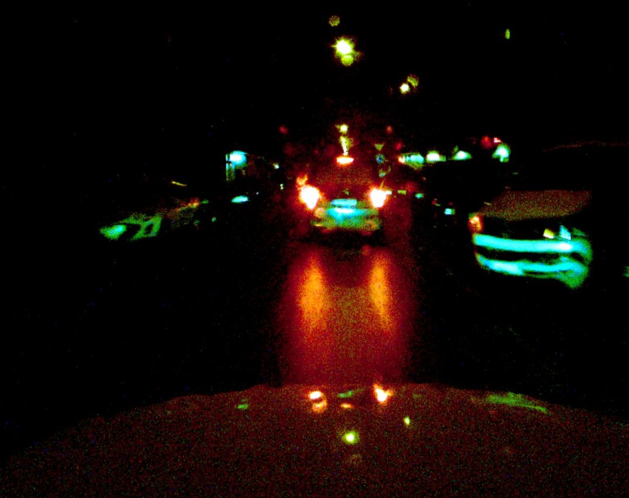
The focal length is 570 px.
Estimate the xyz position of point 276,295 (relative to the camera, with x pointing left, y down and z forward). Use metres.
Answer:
(0.50, 0.59, 7.67)

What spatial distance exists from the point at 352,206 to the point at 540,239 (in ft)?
22.0

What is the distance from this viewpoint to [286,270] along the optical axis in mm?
9270

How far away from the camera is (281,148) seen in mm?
71636

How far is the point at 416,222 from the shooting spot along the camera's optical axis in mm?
17657

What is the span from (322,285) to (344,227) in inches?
203

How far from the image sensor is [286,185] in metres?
40.2

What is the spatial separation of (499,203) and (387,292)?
1883 millimetres

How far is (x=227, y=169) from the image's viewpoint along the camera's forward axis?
125 feet

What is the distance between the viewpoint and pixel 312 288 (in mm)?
7887

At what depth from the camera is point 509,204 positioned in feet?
23.8

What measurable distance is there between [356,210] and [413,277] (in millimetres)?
4854

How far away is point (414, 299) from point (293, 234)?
8213 millimetres

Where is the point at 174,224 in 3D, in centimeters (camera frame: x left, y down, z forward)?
(325, -56, 1337)

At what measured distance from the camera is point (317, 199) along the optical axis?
1314 centimetres

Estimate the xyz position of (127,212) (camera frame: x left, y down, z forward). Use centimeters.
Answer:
(393, -77, 1215)

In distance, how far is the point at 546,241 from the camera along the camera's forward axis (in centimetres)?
658
